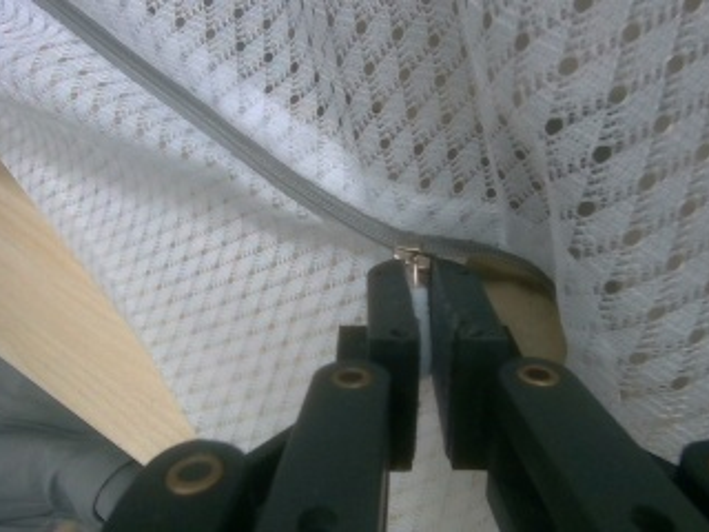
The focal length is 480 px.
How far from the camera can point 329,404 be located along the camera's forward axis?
0.064m

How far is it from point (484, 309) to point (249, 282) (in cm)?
8.7

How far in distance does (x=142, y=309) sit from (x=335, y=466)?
0.430ft

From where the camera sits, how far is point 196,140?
13.7cm

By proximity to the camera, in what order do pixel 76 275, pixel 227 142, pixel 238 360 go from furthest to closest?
pixel 76 275
pixel 238 360
pixel 227 142

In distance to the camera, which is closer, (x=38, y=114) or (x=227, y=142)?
(x=227, y=142)

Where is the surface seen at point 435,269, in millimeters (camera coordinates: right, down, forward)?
(16, 1, 95)

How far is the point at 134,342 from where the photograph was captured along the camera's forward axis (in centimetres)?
18.6

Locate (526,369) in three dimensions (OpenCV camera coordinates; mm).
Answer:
(25, 15, 68)

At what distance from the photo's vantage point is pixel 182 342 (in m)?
0.163

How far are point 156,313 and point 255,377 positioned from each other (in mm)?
40

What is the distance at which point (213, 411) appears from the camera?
0.537ft

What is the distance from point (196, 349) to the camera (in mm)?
162

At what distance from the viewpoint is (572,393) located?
0.206ft

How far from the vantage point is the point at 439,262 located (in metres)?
0.096

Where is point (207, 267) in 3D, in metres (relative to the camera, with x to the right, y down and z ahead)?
(-0.047, 0.000, 0.156)

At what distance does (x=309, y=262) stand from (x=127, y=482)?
6.03 inches

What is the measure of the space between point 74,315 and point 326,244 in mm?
128

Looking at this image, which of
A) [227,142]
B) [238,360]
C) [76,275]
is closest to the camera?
[227,142]

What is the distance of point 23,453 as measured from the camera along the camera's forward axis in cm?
22.2

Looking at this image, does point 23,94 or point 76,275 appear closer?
point 23,94

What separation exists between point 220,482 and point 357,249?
76 millimetres

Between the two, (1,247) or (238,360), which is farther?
(1,247)
